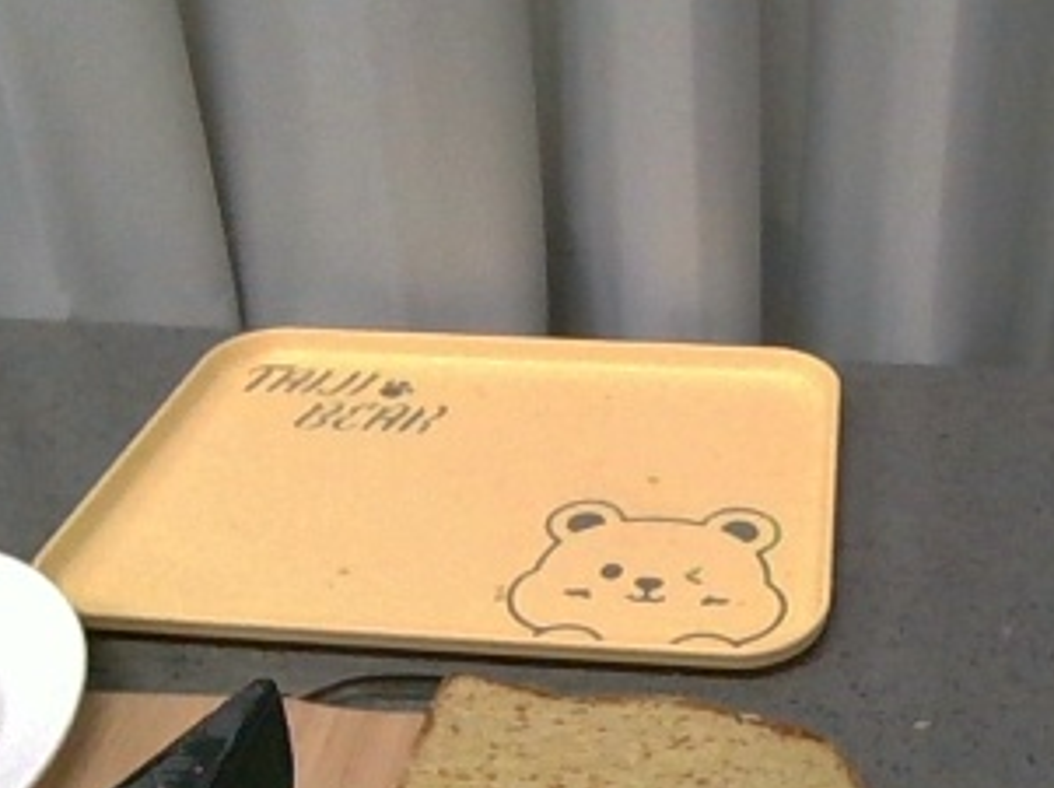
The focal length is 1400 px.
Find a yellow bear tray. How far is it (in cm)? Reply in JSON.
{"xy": [512, 495], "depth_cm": 60.7}
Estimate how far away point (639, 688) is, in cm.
50.1
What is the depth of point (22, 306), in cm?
75.2
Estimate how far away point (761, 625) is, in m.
0.53
